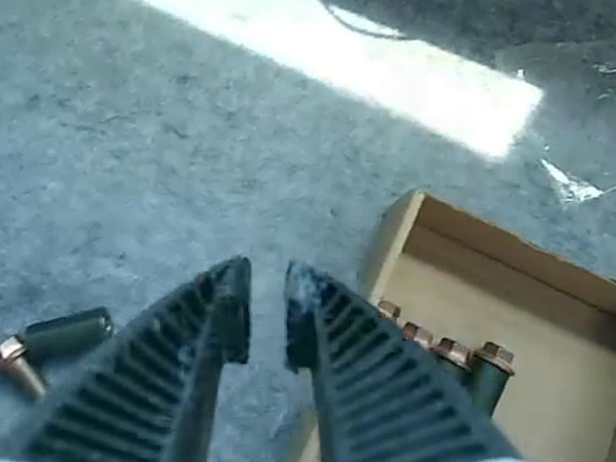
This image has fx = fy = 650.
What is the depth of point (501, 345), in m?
0.33
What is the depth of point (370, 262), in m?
0.31
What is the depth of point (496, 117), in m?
0.36
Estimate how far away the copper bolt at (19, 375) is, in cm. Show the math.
True size ≈ 2.7 cm
Opposite edges: (0, 342), (30, 394)
Size in pixels = √((30 - 0)² + (394 - 342)²) = 60 px
Depth = focal length · true size / size in pixels = 650 · 2.7 / 60 = 29.3 cm
